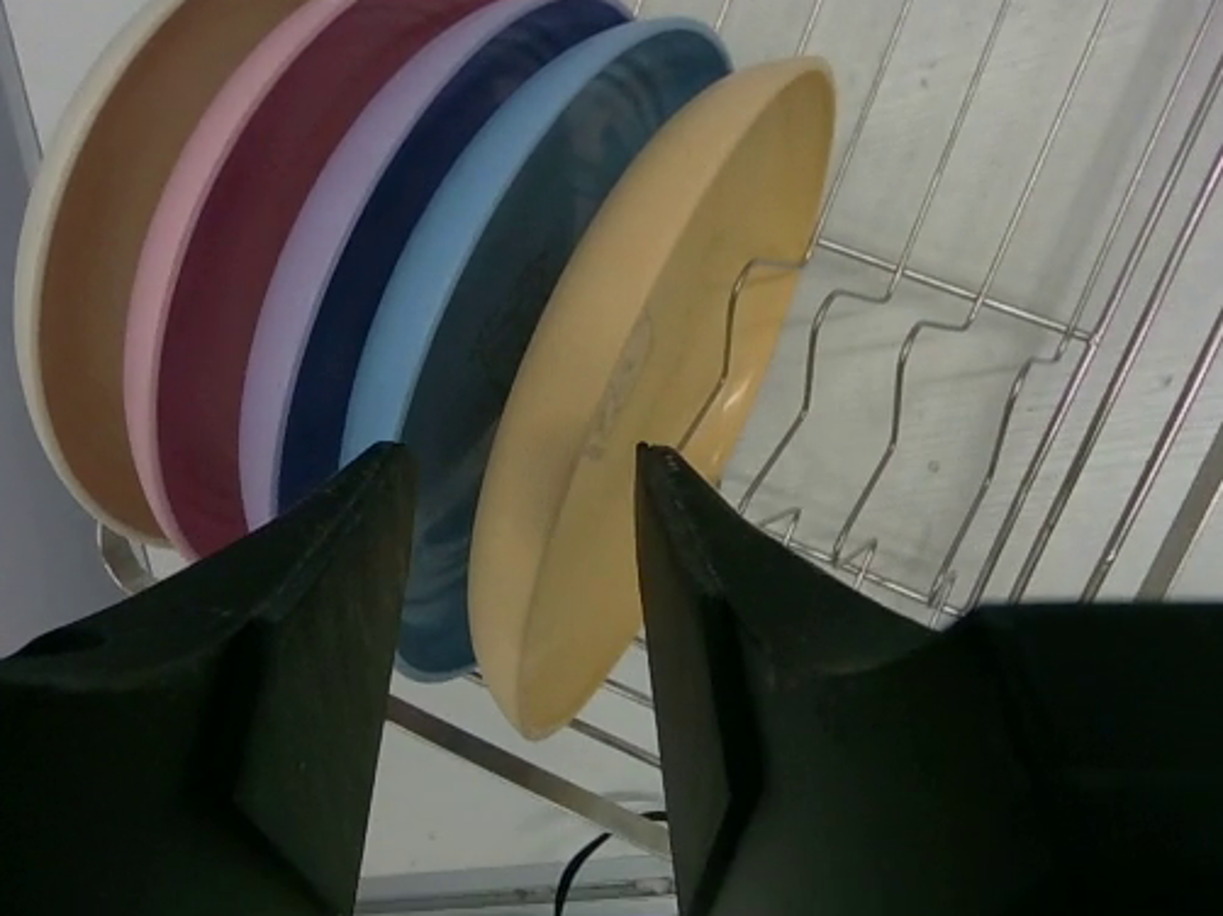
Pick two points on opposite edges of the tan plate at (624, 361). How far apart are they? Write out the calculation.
Actual size ≈ 15.2 cm
Edges: (493, 694), (768, 64)
Size in the image = √((768 − 493)² + (694 − 64)²) = 687 px
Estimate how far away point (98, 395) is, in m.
0.214
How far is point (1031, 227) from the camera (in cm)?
33.9
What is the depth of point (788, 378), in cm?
36.2
